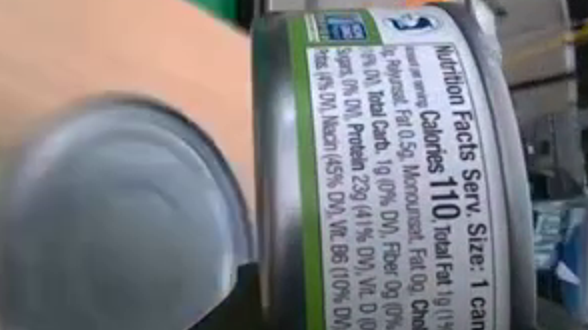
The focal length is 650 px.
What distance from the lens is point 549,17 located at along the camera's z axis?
11.017 ft

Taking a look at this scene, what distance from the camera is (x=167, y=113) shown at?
174 millimetres

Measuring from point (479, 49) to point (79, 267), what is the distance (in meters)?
0.098

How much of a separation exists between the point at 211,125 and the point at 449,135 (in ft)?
0.518

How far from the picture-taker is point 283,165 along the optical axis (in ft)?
0.278

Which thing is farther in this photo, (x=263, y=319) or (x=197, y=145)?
(x=197, y=145)

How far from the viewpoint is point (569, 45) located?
3.182 metres

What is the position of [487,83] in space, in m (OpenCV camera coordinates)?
(0.027, -0.012, 0.092)

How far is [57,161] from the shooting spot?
0.480 feet

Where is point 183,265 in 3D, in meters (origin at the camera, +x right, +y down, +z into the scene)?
(-0.028, 0.026, 0.169)

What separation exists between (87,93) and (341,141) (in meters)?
0.128

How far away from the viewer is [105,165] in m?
0.155

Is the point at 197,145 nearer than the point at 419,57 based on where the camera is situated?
No

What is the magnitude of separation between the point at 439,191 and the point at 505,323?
0.019 meters

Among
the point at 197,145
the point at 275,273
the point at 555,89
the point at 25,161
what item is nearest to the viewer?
the point at 275,273

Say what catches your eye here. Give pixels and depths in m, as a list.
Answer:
- green-labelled flat round tin [395,247]: 0.082 m
- single silver-topped tin [81,257]: 0.146 m

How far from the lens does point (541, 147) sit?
113.20 inches

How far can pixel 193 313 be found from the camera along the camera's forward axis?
170 millimetres
